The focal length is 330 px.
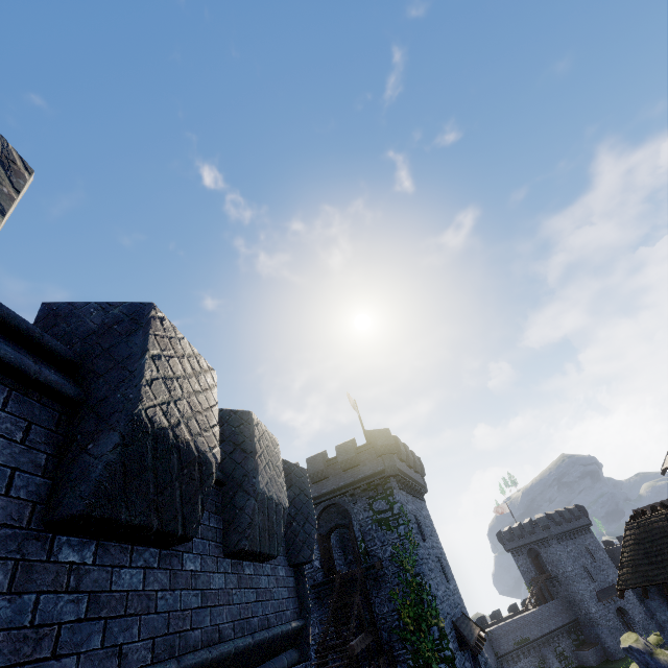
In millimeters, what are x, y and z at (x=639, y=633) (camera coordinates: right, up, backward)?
(43361, -42471, -47438)

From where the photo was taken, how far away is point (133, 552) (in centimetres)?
265

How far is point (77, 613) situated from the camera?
2070 mm

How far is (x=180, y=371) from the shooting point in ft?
10.6

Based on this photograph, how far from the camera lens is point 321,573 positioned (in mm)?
21719

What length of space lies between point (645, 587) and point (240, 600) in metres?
29.7

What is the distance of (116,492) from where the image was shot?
223 cm

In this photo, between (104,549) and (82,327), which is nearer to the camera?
(104,549)

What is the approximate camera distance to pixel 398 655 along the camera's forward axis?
18.3m

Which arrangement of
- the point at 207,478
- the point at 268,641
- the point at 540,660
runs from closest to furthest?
the point at 207,478 < the point at 268,641 < the point at 540,660

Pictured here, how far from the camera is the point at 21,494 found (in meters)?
1.96

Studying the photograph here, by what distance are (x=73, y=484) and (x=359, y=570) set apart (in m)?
22.8

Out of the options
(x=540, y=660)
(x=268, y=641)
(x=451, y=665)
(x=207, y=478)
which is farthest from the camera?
(x=540, y=660)

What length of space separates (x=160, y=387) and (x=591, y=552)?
2931 inches

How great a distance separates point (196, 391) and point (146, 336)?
84cm

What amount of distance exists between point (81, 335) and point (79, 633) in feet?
7.07

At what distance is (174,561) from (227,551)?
3.39 ft

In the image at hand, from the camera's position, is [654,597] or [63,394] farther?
[654,597]

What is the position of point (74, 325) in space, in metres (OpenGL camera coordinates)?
(-2.39, 0.08, -3.08)

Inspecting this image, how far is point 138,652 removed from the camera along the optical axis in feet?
7.91

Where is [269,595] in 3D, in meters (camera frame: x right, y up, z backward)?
(-0.95, -3.86, -4.93)

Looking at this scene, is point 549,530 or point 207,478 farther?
point 549,530

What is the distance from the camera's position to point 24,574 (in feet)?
6.06
